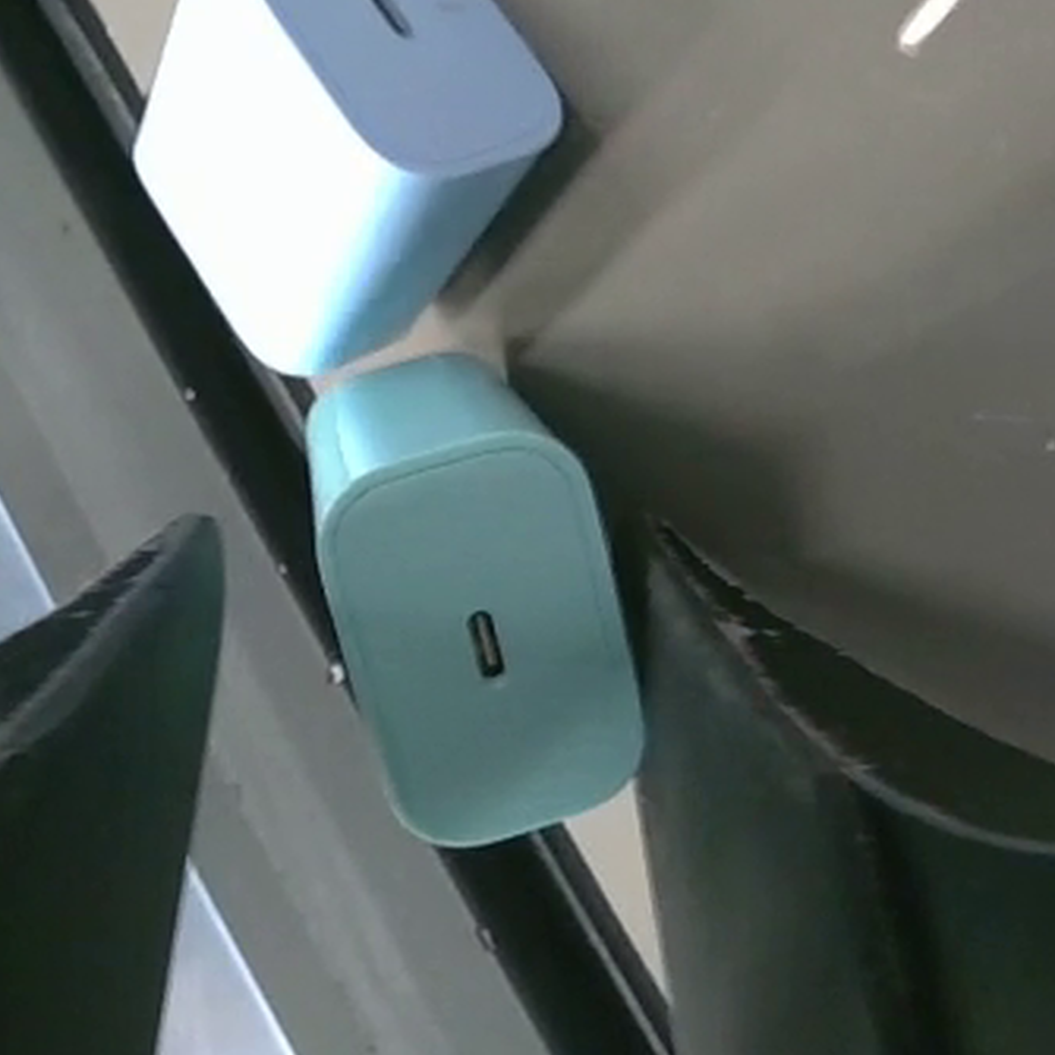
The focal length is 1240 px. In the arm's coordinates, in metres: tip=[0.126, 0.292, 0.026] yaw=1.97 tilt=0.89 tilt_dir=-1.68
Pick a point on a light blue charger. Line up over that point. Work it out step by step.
Light blue charger: at (341, 114)
Where the gripper would land: (531, 481)
Gap right in the picture ~ -0.002 m
Gap up in the picture ~ 0.053 m
Picture right, in the arm's axes = (cos(yaw), sin(yaw)) = (cos(1.97), sin(1.97)) = (-0.389, 0.921)
Picture up, in the arm's axes = (-sin(yaw), cos(yaw)) = (-0.921, -0.389)
Move = gap right * picture right + gap up * picture up = -0.002 * (-0.389, 0.921) + 0.053 * (-0.921, -0.389) = (-0.048, -0.022) m
Goal = tip + move = (0.126, 0.292) + (-0.048, -0.022) = (0.078, 0.270) m
Distance to move = sqrt((-0.048)**2 + (-0.022)**2) = 0.053 m
Lined up before the move (within 0.02 m)? 0.053 >= 0.02, so no
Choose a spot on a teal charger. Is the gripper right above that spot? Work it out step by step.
Teal charger: at (477, 609)
Where the gripper would land: (531, 481)
Gap right in the picture ~ 0.020 m (measured in the arm's xy plane; from this camera angle, the point appears left of the landing spot)
Gap up in the picture ~ 0.006 m (measured in the arm's xy plane; from this camera angle, the point appears below the landing spot)
Picture right, in the arm's axes = (cos(yaw), sin(yaw)) = (cos(1.97), sin(1.97)) = (-0.389, 0.921)
Picture up, in the arm's axes = (-sin(yaw), cos(yaw)) = (-0.921, -0.389)
Move = gap right * picture right + gap up * picture up = 0.020 * (-0.389, 0.921) + 0.006 * (-0.921, -0.389) = (-0.013, 0.016) m
Goal = tip + move = (0.126, 0.292) + (-0.013, 0.016) = (0.113, 0.308) m
Distance to move = sqrt((-0.013)**2 + 0.016**2) = 0.021 m
Lined up (within 0.02 m)? 0.021 >= 0.02, so no
